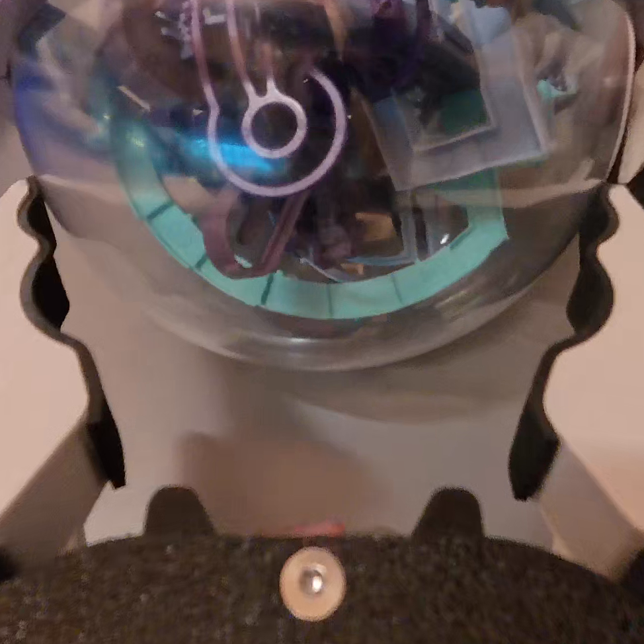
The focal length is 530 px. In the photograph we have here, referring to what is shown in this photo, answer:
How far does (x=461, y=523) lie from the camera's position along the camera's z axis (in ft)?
0.21

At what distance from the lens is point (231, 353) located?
13.7 centimetres

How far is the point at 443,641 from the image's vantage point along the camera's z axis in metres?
0.05

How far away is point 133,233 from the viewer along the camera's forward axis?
0.11m

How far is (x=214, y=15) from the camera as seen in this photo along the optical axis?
0.08 meters

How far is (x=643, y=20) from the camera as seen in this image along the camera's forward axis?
0.10 metres

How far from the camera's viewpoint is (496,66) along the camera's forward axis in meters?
0.09

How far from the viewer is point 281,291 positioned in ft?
0.38

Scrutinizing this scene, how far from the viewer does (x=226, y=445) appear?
18.9 cm
